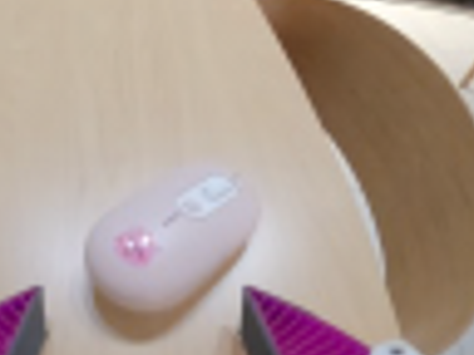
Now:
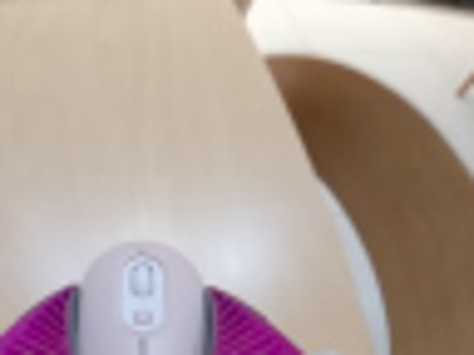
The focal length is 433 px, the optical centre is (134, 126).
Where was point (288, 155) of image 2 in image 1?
[264, 45]
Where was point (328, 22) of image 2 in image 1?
hidden
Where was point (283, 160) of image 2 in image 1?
[259, 48]
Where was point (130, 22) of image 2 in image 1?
out of view
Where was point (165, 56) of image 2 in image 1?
out of view
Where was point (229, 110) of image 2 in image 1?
[210, 13]
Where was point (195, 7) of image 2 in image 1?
out of view
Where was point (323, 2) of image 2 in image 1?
out of view
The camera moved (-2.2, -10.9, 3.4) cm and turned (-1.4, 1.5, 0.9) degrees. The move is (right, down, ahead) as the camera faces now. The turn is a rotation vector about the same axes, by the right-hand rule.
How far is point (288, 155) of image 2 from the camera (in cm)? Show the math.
In image 1: (264, 45)
Lens distortion: too large to triangulate
Depth ≈ 34.3 cm
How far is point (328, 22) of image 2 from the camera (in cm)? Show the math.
In image 1: hidden, so can't triangulate
Depth ≈ 195.7 cm
